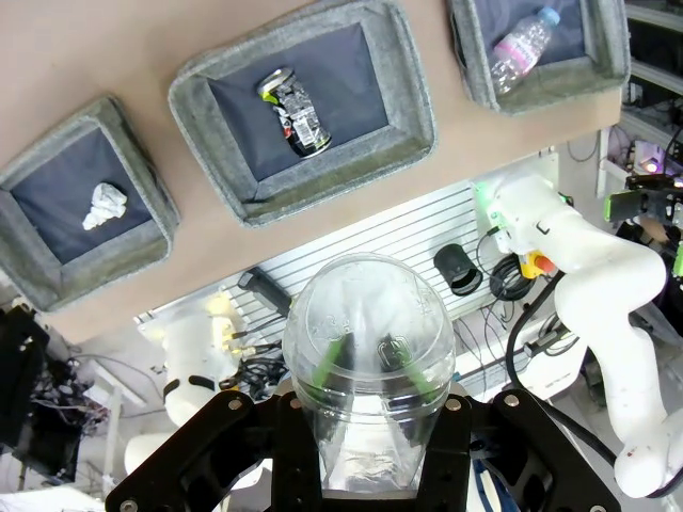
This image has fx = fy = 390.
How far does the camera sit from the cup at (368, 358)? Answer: 103 millimeters
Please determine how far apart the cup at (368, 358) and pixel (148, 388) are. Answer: 2329 millimeters
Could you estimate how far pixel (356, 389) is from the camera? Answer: 99 millimeters
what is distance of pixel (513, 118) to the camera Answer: 569 millimeters
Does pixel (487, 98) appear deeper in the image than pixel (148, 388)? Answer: no
